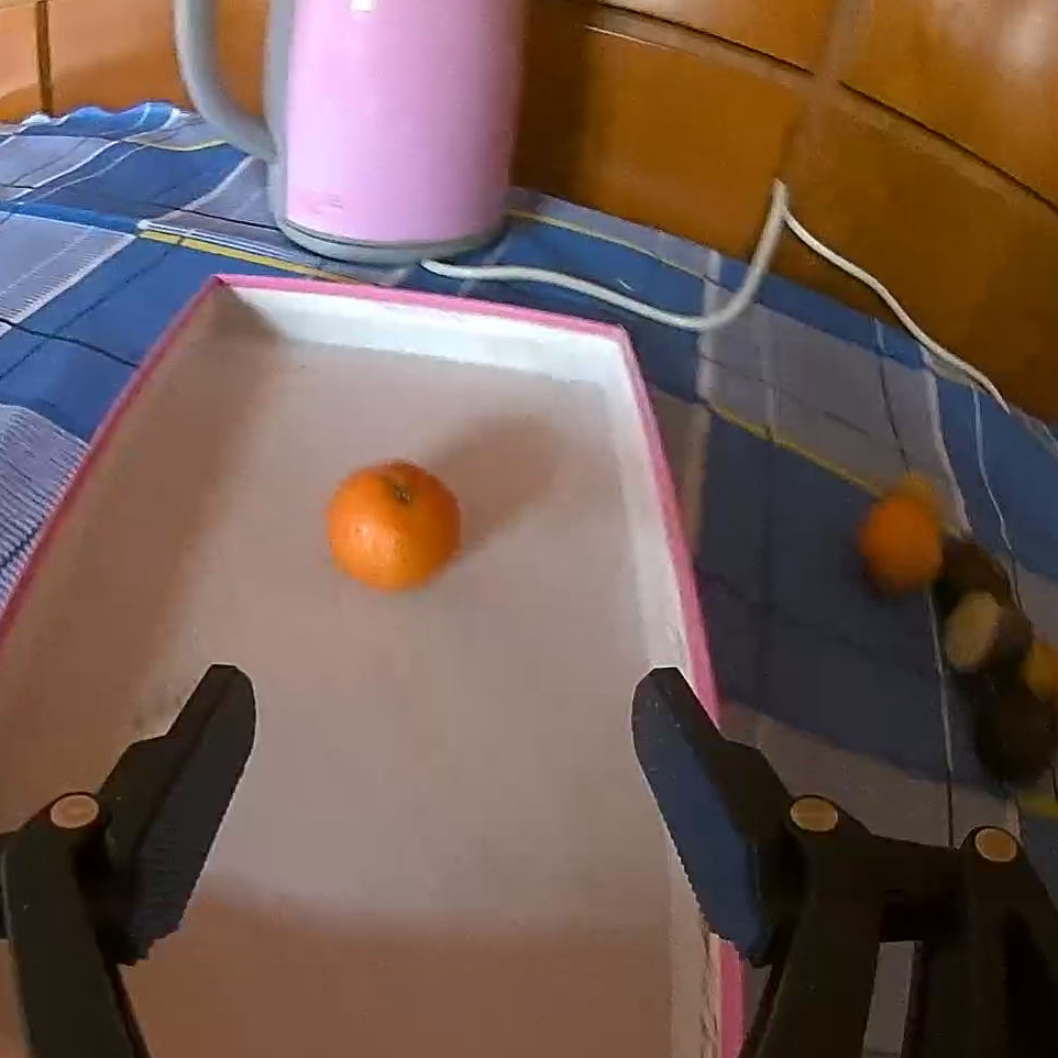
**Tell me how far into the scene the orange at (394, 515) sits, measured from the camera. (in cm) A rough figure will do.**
19

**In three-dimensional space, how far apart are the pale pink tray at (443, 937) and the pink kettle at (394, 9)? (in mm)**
370

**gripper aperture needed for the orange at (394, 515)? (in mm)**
40

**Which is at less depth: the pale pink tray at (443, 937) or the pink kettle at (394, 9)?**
pale pink tray

